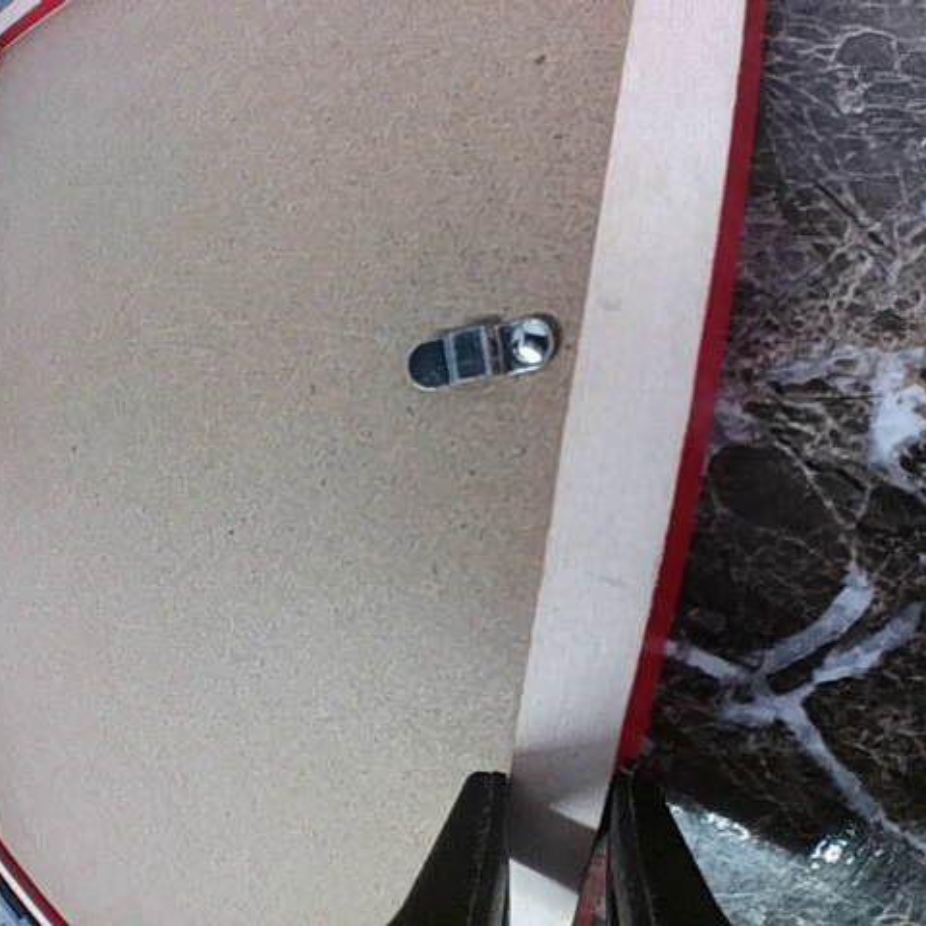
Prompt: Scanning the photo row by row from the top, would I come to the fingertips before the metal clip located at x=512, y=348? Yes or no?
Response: No.

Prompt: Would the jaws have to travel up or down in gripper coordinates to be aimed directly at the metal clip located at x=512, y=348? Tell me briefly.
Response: It's up.

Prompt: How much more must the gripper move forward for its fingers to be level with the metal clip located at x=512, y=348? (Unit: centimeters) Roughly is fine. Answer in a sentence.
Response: The fingertips would draw even with the metal clip located at x=512, y=348 after a forward move of 4 cm.

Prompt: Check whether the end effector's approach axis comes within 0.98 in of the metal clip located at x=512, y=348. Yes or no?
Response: no

